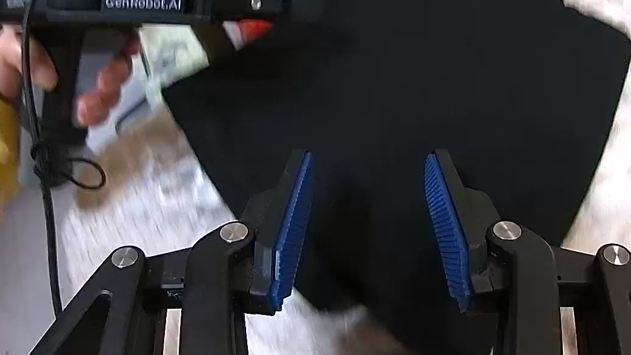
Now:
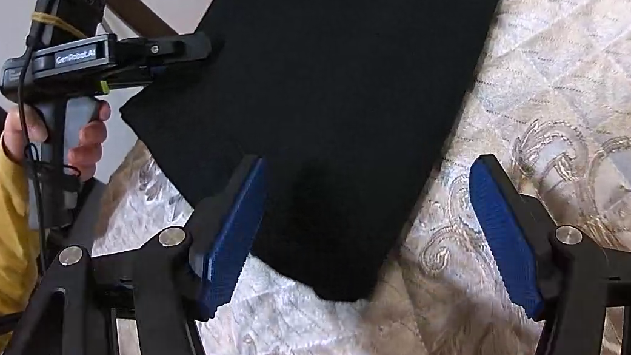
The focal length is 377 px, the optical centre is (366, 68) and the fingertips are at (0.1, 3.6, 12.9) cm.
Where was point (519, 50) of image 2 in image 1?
[623, 173]
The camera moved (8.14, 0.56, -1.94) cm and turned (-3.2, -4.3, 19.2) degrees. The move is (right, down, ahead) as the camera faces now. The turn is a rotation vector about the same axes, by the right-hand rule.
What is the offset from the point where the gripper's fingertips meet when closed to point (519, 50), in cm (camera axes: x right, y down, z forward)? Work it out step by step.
Match in image 1: (623, 173)
Lens distortion: too large to triangulate
Estimated depth ≈ 16.5 cm
Right of the camera ≈ 7.2 cm
Down from the camera ≈ -0.8 cm
From the fingertips = (right, down, depth) - fingertips = (7.2, -0.8, 16.5) - (0.1, 3.6, 12.9) = (7.1, -4.4, 3.6) cm
Would the fingertips close on that exact spot? no
